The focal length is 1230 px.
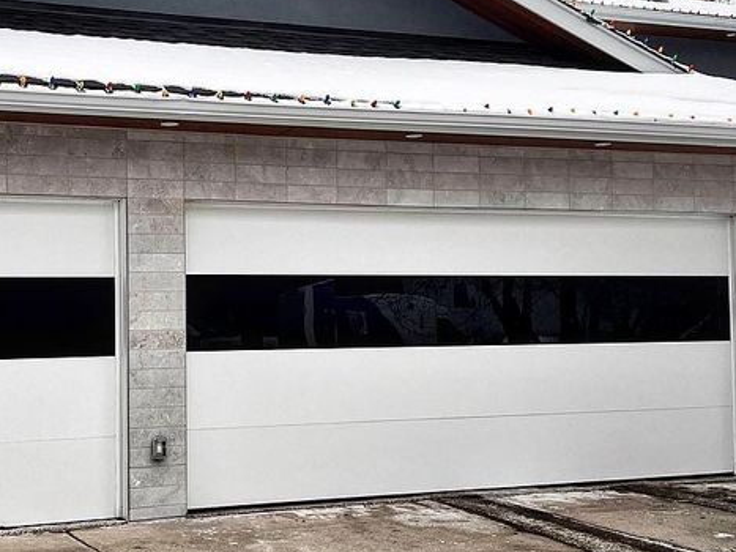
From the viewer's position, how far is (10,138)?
331 inches

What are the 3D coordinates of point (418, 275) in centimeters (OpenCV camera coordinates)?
(39, -1, 994)

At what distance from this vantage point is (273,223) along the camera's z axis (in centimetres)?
940

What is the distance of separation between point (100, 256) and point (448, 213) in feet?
9.53

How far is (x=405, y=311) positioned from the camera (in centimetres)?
988

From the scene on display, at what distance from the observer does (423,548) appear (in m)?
7.97

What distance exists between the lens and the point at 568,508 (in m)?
9.50

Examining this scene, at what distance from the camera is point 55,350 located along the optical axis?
862 cm

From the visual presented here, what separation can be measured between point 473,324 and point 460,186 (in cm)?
112

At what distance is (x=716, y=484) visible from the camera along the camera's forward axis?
10809 mm

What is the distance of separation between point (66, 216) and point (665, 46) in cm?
1205

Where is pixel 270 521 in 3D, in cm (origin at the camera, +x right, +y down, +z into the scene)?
(-71, 177, 884)

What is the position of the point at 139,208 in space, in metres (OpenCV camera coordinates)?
(-1.66, -0.49, 8.81)

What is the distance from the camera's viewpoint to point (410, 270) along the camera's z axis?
9912mm

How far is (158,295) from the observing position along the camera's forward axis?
8.87m
